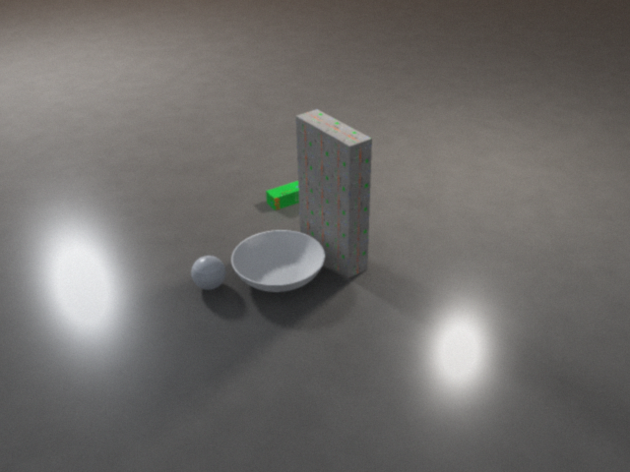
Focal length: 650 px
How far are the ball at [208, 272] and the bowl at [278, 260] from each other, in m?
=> 0.18
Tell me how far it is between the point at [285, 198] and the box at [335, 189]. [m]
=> 0.33
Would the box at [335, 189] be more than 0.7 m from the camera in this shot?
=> Yep
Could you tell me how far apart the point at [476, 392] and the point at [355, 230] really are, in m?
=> 0.41
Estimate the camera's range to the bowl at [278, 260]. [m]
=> 1.45
